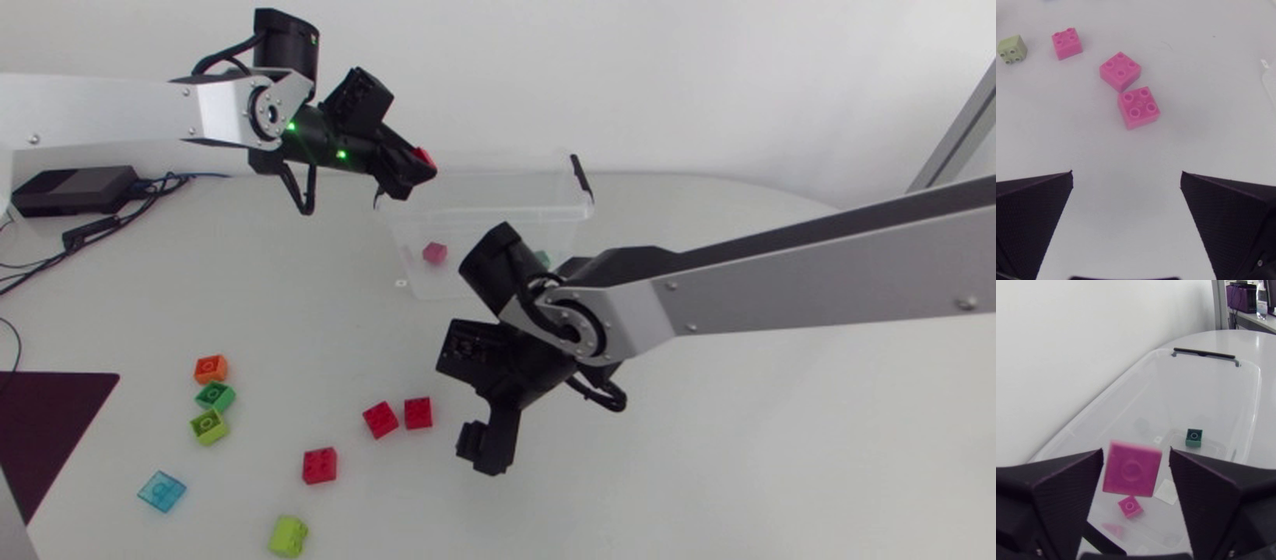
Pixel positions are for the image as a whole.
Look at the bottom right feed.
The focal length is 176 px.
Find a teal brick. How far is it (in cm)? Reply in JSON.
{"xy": [1194, 438], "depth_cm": 33.0}
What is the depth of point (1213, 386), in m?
0.275
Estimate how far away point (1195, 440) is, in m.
0.330
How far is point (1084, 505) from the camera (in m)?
0.072
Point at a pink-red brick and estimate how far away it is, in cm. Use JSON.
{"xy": [1130, 473], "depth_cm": 9.8}
